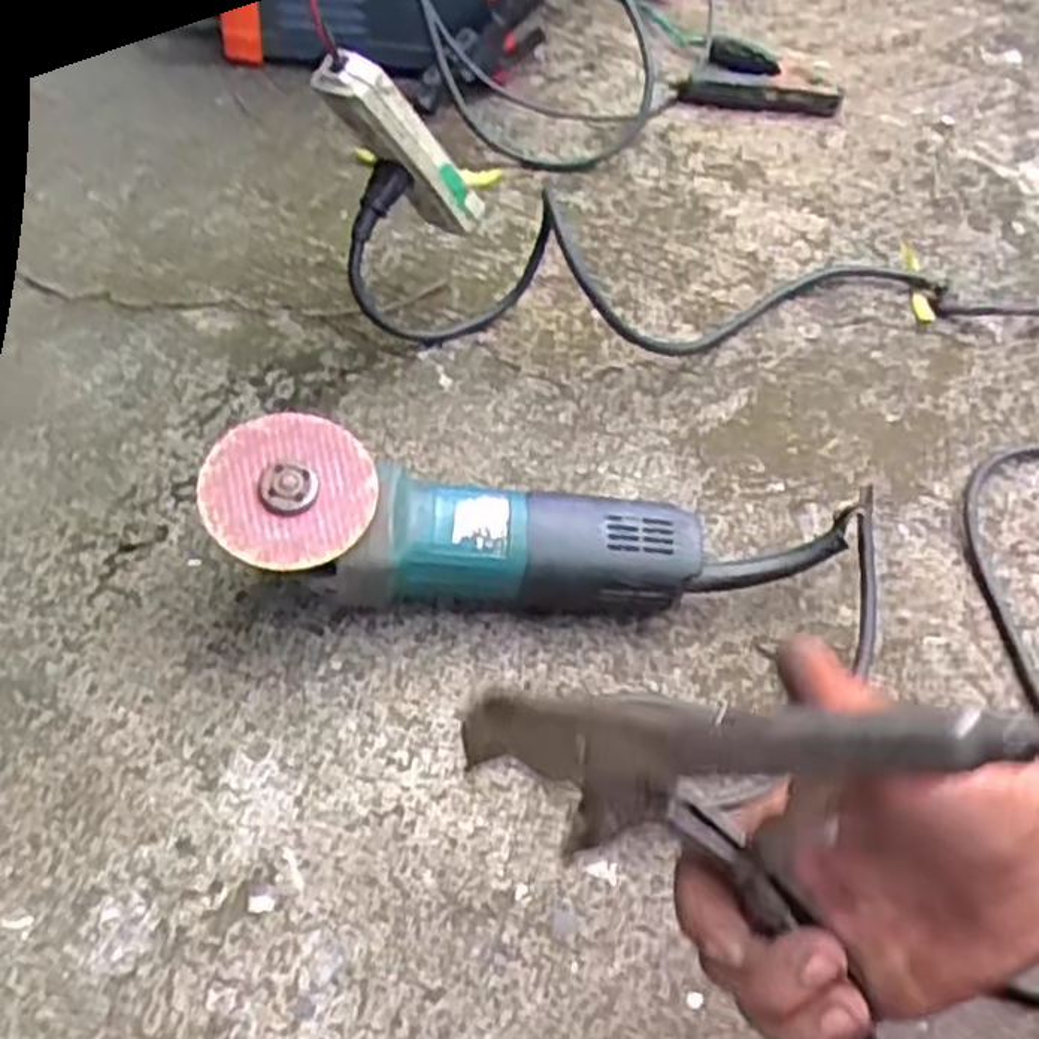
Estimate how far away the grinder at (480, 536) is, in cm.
56.8
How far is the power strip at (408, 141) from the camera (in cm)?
63.9
